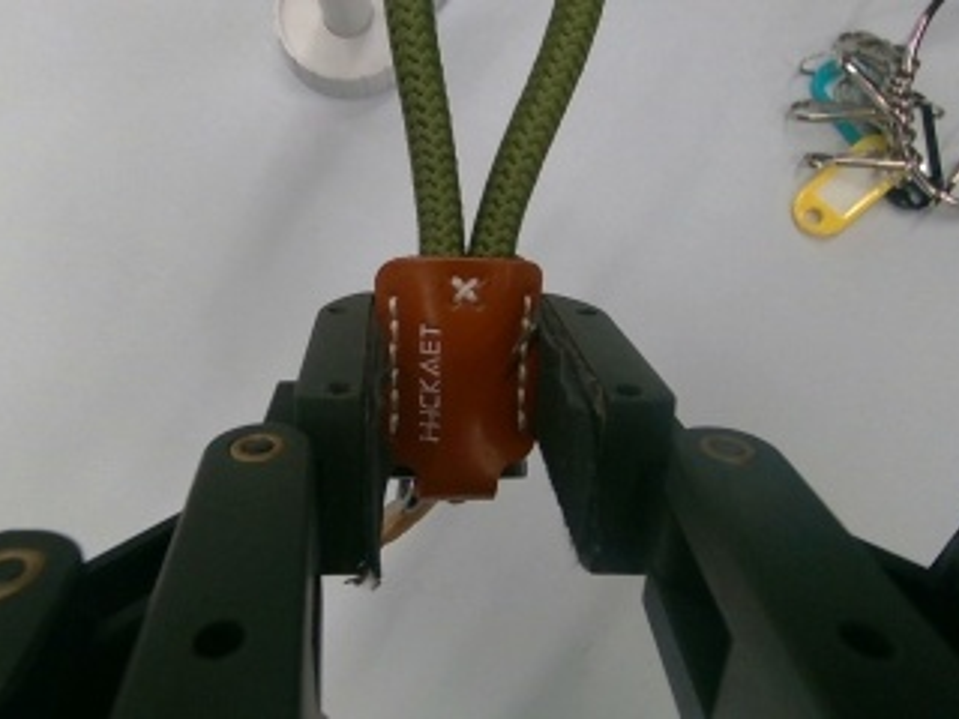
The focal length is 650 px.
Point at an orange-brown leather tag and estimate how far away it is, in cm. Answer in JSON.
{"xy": [457, 304], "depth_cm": 10.1}
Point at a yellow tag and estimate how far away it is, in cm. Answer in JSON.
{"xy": [837, 196], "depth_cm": 25.7}
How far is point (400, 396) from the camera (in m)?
0.106
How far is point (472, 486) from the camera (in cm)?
10.9
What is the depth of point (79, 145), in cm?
26.9
